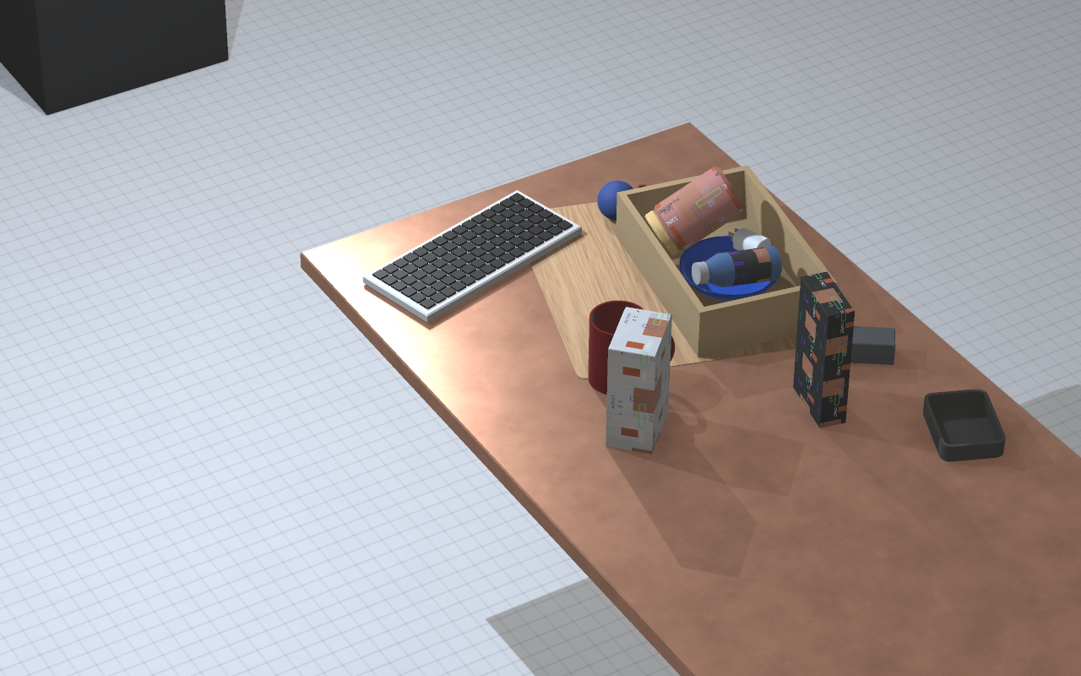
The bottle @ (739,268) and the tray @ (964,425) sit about 38 centimetres from each other.
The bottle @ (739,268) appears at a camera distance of 431 centimetres.
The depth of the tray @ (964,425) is 416 centimetres.
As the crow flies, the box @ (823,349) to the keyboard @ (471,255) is 59 centimetres.
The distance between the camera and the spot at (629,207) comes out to 443 centimetres.
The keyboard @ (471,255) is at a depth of 443 centimetres.
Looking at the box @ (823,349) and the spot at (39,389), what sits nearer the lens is the box @ (823,349).
